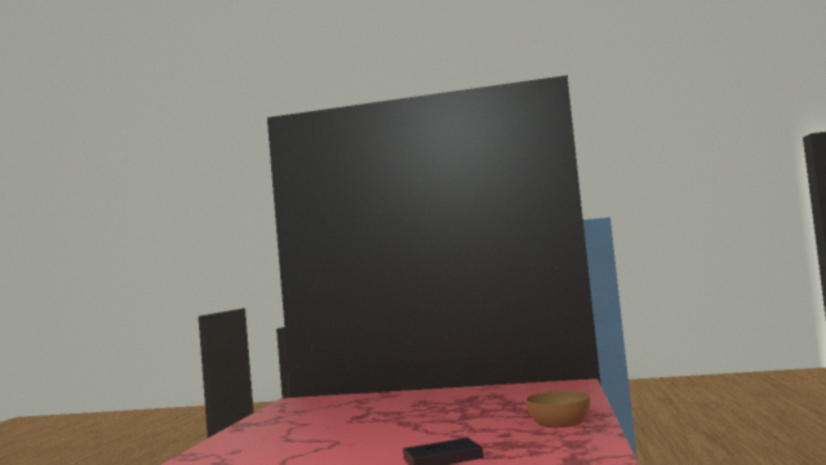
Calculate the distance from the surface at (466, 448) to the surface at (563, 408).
approximately 15.8 centimeters

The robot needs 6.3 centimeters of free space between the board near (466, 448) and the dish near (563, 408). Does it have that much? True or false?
true

